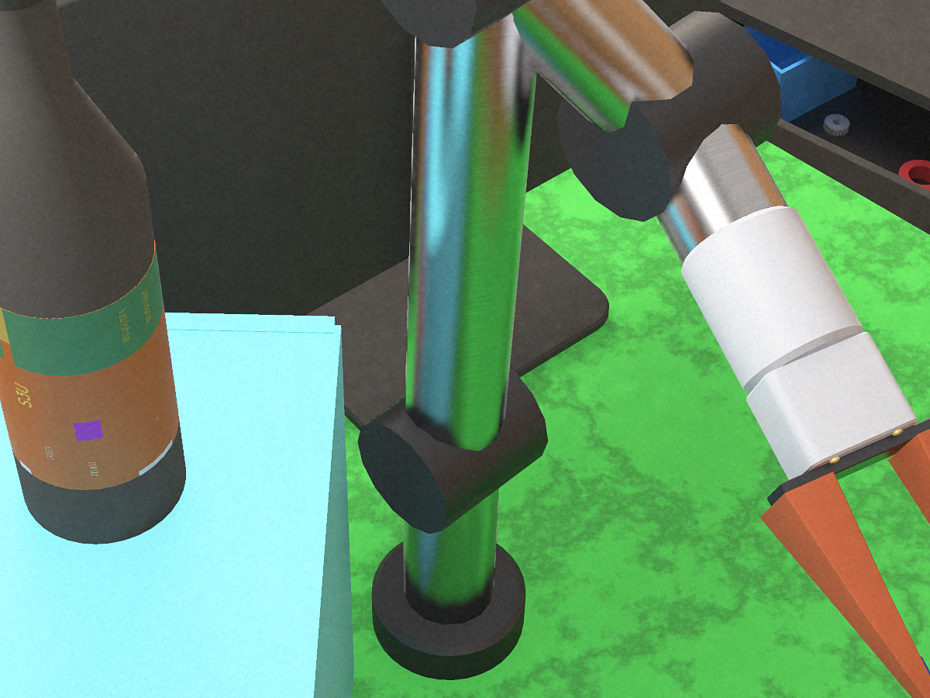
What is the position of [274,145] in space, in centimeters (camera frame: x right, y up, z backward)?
(-11.6, 12.4, -115.7)

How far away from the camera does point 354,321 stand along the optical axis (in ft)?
4.519

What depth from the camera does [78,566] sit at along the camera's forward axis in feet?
2.808

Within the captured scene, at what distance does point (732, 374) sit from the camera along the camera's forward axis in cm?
136.4

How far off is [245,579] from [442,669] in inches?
13.53

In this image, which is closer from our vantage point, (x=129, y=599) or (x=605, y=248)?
(x=129, y=599)

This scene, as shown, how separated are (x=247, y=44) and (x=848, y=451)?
1.444 feet

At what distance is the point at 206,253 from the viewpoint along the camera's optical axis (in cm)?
117.5

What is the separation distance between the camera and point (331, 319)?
96.2 cm

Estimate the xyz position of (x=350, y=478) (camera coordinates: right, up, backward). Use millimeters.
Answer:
(-78, -88, -1292)

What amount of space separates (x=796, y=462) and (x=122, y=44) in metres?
0.432

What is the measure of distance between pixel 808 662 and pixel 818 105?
45.73 inches

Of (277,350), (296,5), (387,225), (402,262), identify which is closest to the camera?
(277,350)

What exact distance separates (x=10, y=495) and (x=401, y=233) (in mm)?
472

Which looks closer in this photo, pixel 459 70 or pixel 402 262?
pixel 459 70

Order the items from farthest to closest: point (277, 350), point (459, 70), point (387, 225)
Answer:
point (387, 225) → point (277, 350) → point (459, 70)

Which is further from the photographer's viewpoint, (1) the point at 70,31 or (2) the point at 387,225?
(2) the point at 387,225

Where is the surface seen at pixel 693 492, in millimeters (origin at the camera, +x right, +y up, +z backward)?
(156, -97, -1291)

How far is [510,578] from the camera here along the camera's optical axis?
119.6cm

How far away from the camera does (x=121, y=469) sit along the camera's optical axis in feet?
2.726

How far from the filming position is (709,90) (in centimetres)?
88.5

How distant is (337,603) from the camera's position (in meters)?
0.984

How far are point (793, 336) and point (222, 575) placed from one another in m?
0.279
